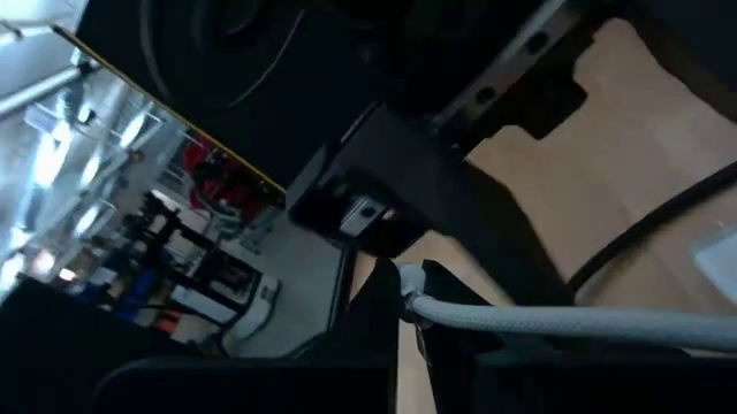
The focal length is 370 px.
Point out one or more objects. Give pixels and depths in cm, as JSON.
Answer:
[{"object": "USB", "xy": [519, 322], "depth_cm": 6.6}]

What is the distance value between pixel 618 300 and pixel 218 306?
3.064 m

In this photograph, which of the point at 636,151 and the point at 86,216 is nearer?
the point at 636,151

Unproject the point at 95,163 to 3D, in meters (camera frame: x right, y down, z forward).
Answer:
(-2.912, -0.492, 3.892)

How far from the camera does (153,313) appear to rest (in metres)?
3.241

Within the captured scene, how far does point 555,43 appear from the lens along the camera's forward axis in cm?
11.7

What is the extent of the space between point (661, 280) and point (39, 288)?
126.71 inches

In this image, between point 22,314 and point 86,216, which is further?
point 86,216

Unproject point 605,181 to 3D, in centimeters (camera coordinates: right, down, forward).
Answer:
(19.8, -2.5, 31.4)

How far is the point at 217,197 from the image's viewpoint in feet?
12.749

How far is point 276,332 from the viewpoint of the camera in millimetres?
2818

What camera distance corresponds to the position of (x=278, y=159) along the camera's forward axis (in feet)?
4.299

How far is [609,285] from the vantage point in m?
0.260

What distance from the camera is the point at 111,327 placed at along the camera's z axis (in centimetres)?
253.6

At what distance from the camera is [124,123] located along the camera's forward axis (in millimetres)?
3941

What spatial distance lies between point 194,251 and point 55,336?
0.969 metres

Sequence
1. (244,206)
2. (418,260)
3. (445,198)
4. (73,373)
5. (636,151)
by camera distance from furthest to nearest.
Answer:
(244,206)
(73,373)
(418,260)
(636,151)
(445,198)

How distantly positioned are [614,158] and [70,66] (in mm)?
4335
